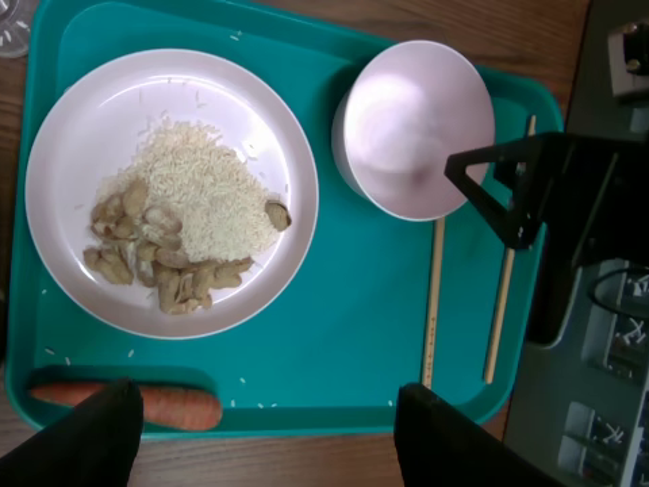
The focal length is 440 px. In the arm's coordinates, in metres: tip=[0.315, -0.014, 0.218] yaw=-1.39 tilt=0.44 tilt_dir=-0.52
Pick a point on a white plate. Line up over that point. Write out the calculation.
White plate: at (183, 85)
Spot straight below the gripper: (178, 257)
Gap right in the image ≈ 0.004 m
Gap up in the image ≈ 0.111 m
Image right, in the arm's axes = (cos(yaw), sin(yaw)) = (cos(-1.39), sin(-1.39)) = (0.180, -0.984)
Image up, in the arm's axes = (-sin(yaw), cos(yaw)) = (0.984, 0.180)
Move = gap right * image right + gap up * image up = 0.004 * (0.180, -0.984) + 0.111 * (0.984, 0.180) = (0.110, 0.016) m
Goal = tip + move = (0.315, -0.014) + (0.110, 0.016) = (0.425, 0.002) m
Distance to move = sqrt(0.110^2 + 0.016^2) = 0.111 m
Lined up before moving (within 0.02 m)? 0.111 >= 0.02, so no
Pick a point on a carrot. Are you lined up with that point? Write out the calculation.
Carrot: at (180, 407)
Spot straight below the gripper: (178, 257)
Gap right in the image ≈ -0.001 m
Gap up in the image ≈ -0.106 m
Image right, in the arm's axes = (cos(yaw), sin(yaw)) = (cos(-1.39), sin(-1.39)) = (0.180, -0.984)
Image up, in the arm's axes = (-sin(yaw), cos(yaw)) = (0.984, 0.180)
Move = gap right * image right + gap up * image up = -0.001 * (0.180, -0.984) + (-0.106) * (0.984, 0.180) = (-0.104, -0.018) m
Goal = tip + move = (0.315, -0.014) + (-0.104, -0.018) = (0.211, -0.032) m
Distance to move = sqrt((-0.104)^2 + (-0.018)^2) = 0.106 m
Lined up (within 0.02 m)? 0.106 >= 0.02, so no
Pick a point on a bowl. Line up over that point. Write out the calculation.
Bowl: at (414, 115)
Spot straight below the gripper: (178, 257)
Gap right in the image ≈ 0.181 m
Gap up in the image ≈ 0.103 m
Image right, in the arm's axes = (cos(yaw), sin(yaw)) = (cos(-1.39), sin(-1.39)) = (0.180, -0.984)
Image up, in the arm's axes = (-sin(yaw), cos(yaw)) = (0.984, 0.180)
Move = gap right * image right + gap up * image up = 0.181 * (0.180, -0.984) + 0.103 * (0.984, 0.180) = (0.134, -0.160) m
Goal = tip + move = (0.315, -0.014) + (0.134, -0.160) = (0.449, -0.174) m
Distance to move = sqrt(0.134^2 + (-0.160)^2) = 0.209 m
Lined up before moving (within 0.02 m)? 0.209 >= 0.02, so no
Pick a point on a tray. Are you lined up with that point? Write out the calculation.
Tray: at (306, 369)
Spot straight below the gripper: (178, 257)
Gap right in the image ≈ 0.100 m
Gap up in the image ≈ -0.097 m
Image right, in the arm's axes = (cos(yaw), sin(yaw)) = (cos(-1.39), sin(-1.39)) = (0.180, -0.984)
Image up, in the arm's axes = (-sin(yaw), cos(yaw)) = (0.984, 0.180)
Move = gap right * image right + gap up * image up = 0.100 * (0.180, -0.984) + (-0.097) * (0.984, 0.180) = (-0.077, -0.116) m
Goal = tip + move = (0.315, -0.014) + (-0.077, -0.116) = (0.238, -0.130) m
Distance to move = sqrt((-0.077)^2 + (-0.116)^2) = 0.139 m
Lined up (within 0.02 m)? 0.139 >= 0.02, so no
